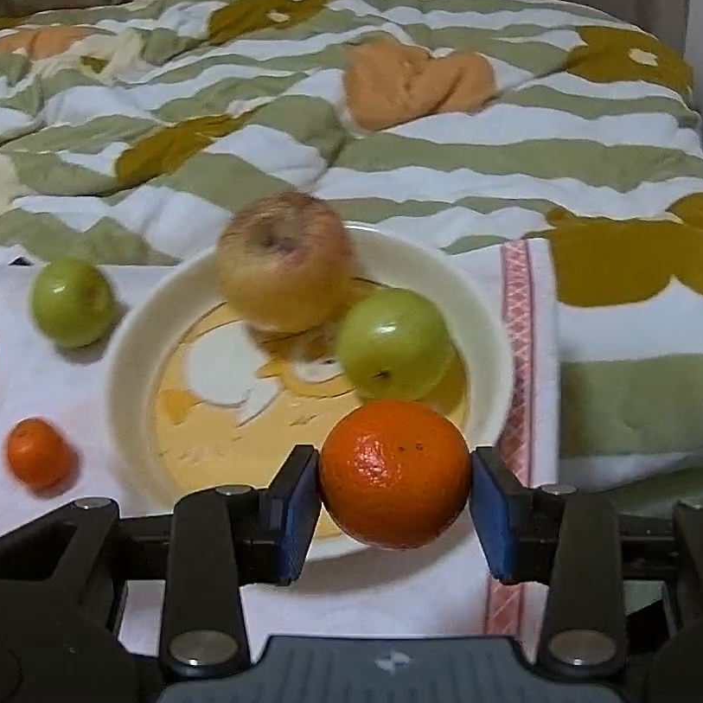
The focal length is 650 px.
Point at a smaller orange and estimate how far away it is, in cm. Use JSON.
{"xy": [395, 473], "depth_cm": 12.9}
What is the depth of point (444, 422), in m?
0.140
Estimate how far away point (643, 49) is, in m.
0.959
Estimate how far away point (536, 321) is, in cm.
35.3
